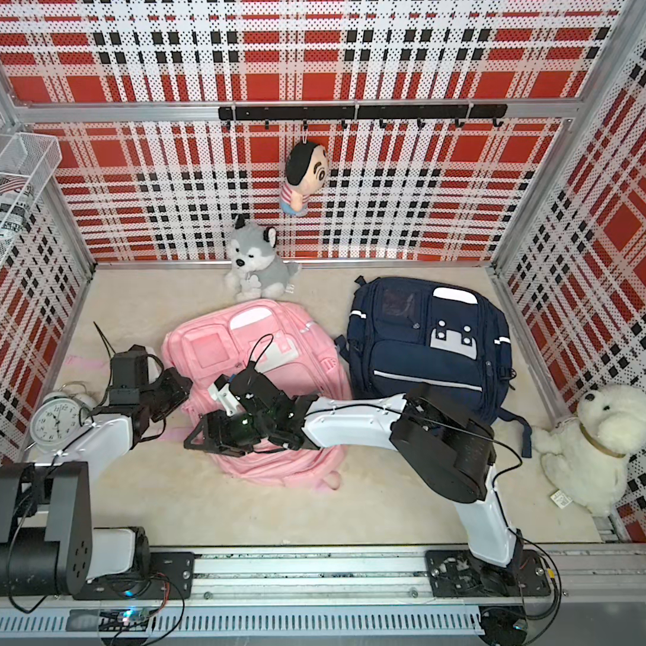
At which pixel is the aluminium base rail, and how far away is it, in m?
(373, 575), 0.760 m
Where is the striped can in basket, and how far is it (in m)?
(7, 210), 0.748 m
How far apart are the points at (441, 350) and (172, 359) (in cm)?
61.4
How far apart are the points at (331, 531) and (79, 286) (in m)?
0.94
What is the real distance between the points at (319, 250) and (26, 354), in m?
0.80
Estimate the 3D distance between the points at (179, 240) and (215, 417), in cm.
63.0
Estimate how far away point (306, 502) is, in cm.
82.8
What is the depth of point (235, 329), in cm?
101.3
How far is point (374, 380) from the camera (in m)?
0.95
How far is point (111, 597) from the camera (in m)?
0.72
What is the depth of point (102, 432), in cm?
58.0
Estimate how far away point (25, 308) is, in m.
0.98
